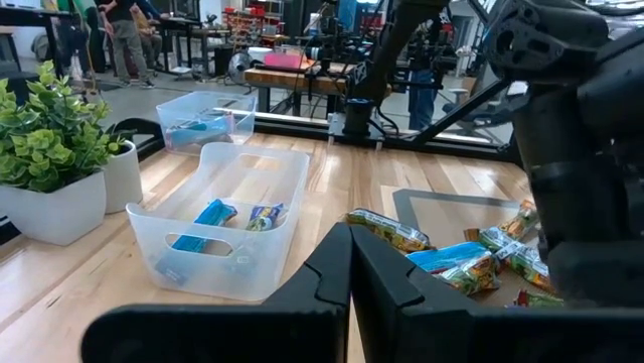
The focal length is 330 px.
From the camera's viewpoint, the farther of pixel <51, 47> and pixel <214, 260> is pixel <51, 47>.
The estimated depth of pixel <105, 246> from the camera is 35.1 cm.
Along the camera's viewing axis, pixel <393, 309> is 6.1 cm out.
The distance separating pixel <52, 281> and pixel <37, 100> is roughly 17.8 cm.
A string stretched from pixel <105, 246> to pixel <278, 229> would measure 22.1 cm.
